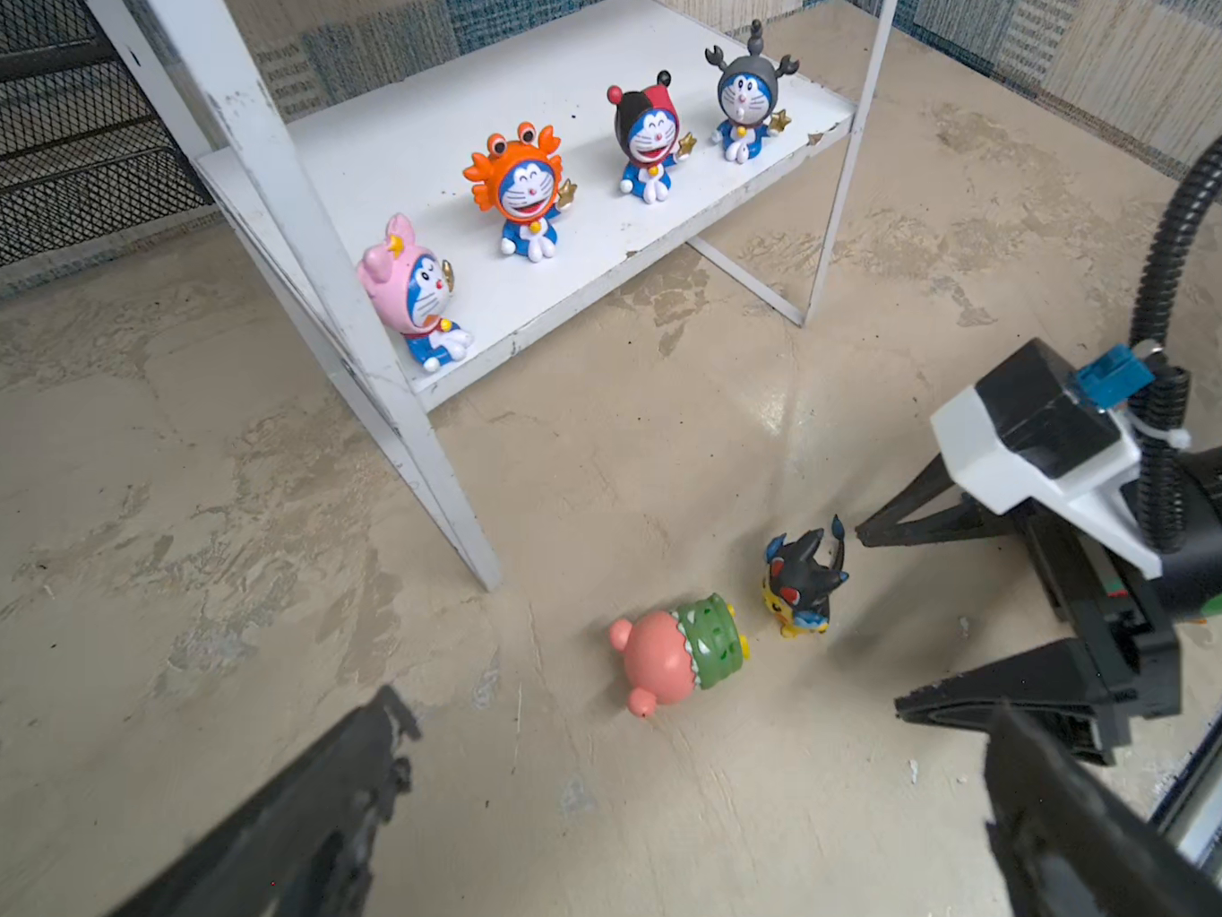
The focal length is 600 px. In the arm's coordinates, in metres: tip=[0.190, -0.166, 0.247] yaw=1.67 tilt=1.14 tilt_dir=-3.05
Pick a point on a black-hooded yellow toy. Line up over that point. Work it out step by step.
Black-hooded yellow toy: at (801, 579)
Where the gripper would land: (677, 860)
Offset right in the image ≈ 0.059 m
Offset up in the image ≈ 0.102 m
Image right, in the arm's axes = (cos(yaw), sin(yaw)) = (cos(1.67), sin(1.67)) = (-0.099, 0.995)
Image up, in the arm's axes = (-sin(yaw), cos(yaw)) = (-0.995, -0.099)
Move = offset right * image right + offset up * image up = 0.059 * (-0.099, 0.995) + 0.102 * (-0.995, -0.099) = (-0.107, 0.049) m
New position = tip + move = (0.190, -0.166) + (-0.107, 0.049) = (0.083, -0.117) m
Length of the move = sqrt((-0.107)^2 + 0.049^2) = 0.118 m
Already lined up (within 0.02 m)? 0.118 >= 0.02, so no
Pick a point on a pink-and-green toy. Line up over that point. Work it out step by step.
Pink-and-green toy: at (680, 655)
Where the gripper would land: (677, 860)
Offset right in the image ≈ 0.000 m
Offset up in the image ≈ 0.074 m
Image right, in the arm's axes = (cos(yaw), sin(yaw)) = (cos(1.67), sin(1.67)) = (-0.099, 0.995)
Image up, in the arm's axes = (-sin(yaw), cos(yaw)) = (-0.995, -0.099)
Move = offset right * image right + offset up * image up = 0.000 * (-0.099, 0.995) + 0.074 * (-0.995, -0.099) = (-0.074, -0.007) m
New position = tip + move = (0.190, -0.166) + (-0.074, -0.007) = (0.116, -0.173) m
Length of the move = sqrt((-0.074)^2 + (-0.007)^2) = 0.074 m
Already lined up (within 0.02 m)? 0.074 >= 0.02, so no
